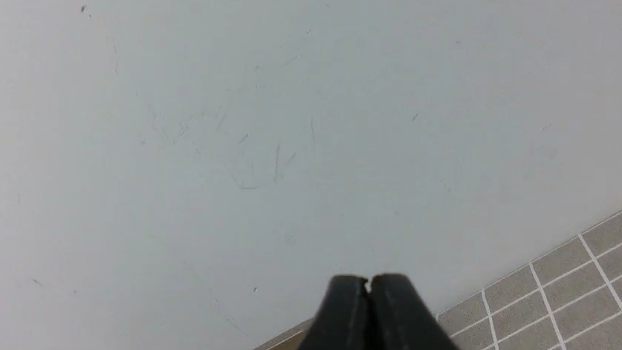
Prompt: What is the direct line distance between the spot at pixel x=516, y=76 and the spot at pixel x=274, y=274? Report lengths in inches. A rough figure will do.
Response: 11 in.

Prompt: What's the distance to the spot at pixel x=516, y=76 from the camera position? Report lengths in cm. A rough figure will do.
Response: 54 cm.

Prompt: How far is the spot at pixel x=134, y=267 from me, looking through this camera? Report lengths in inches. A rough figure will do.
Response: 25 in.

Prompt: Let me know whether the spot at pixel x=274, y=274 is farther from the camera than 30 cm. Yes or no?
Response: Yes.

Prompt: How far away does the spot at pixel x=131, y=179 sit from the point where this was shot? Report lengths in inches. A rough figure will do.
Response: 24 in.

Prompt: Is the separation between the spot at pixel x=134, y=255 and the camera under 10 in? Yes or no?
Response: No.

